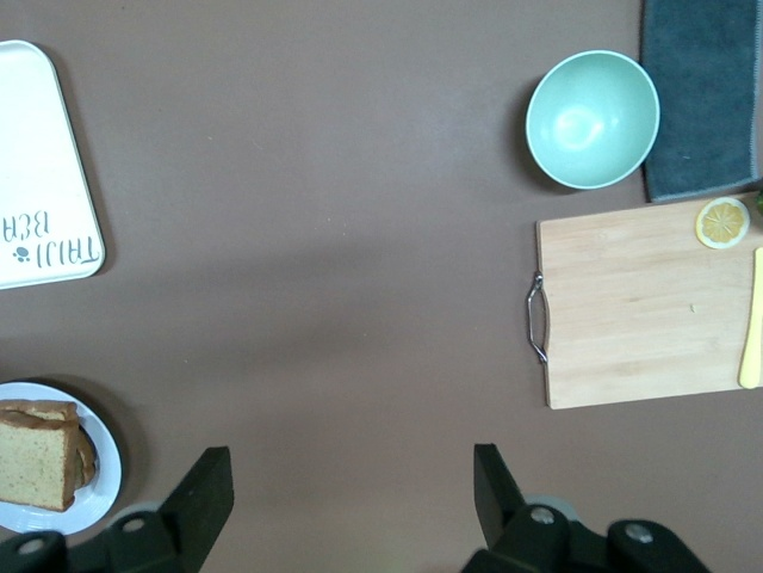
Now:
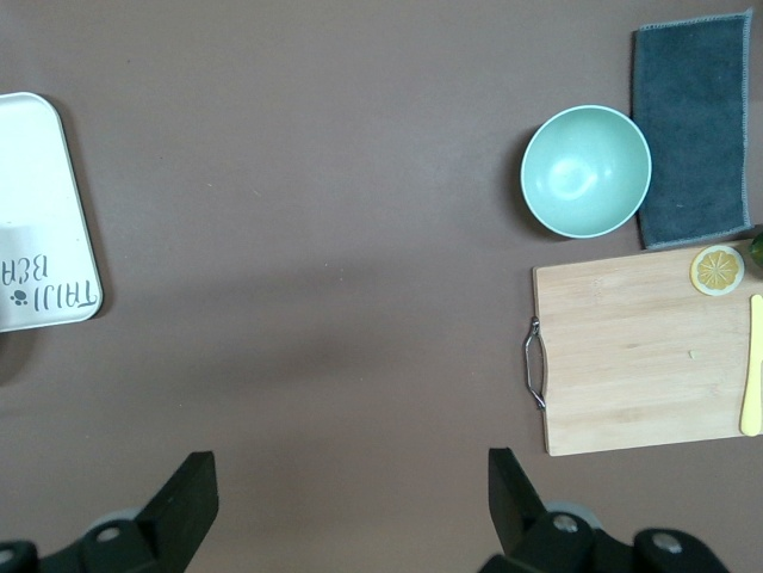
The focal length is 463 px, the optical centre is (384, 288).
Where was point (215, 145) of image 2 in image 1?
[214, 96]
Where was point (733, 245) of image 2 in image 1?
[739, 197]
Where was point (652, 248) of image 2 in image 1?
[658, 201]
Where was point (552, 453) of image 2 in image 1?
[553, 406]
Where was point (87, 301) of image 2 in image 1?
[90, 257]
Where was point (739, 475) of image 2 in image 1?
[736, 427]
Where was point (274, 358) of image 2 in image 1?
[278, 314]
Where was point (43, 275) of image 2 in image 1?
[44, 231]
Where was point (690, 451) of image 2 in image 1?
[689, 404]
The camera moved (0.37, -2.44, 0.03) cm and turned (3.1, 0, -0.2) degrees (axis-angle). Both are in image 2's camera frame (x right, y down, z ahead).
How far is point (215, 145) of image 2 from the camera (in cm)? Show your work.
In image 1: (214, 96)
Lens distortion: small
Without the rotation = (214, 96) rotated by (-3.1, 0, 0.2) degrees = (218, 124)
Shift in y = 124 - 145 = -21 px
Pixels from centre = 124 - 288 = -164 px
Depth = (focal length · move down - pixels from centre · move ahead) / shift = (463 · (-2.44) - (-164) · 0.03) / (-21) = (-1129.72 - (-4.92)) / (-21) = -1124.8 / (-21) = 53.6 cm
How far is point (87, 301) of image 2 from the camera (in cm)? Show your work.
In image 1: (90, 257)
Lens distortion: small
Without the rotation = (90, 257) rotated by (-3.1, 0, 0.2) degrees = (91, 281)
Shift in y = 281 - 301 = -20 px
Pixels from centre = 281 - 288 = -7 px
Depth = (focal length · move down - pixels from centre · move ahead) / shift = (463 · (-2.44) - (-7) · 0.03) / (-20) = (-1129.72 - (-0.21)) / (-20) = -1129.51 / (-20) = 56.5 cm
